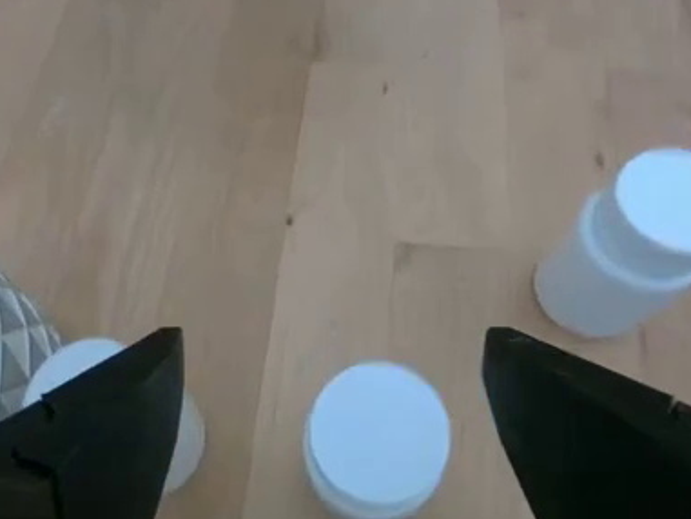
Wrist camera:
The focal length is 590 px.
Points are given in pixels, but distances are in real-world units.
| distance between the spot at (619, 120) and the spot at (603, 77) | 1.1 inches |
| camera range to the spot at (222, 258) | 10.4 inches |
| the spot at (603, 77) camera depth | 12.4 inches |
| camera range to the spot at (619, 120) | 11.9 inches |
| closer one (the spot at (515, 89), the spot at (336, 311)) | The spot at (336, 311) |
| the spot at (66, 135) distance from viewpoint | 11.3 inches |
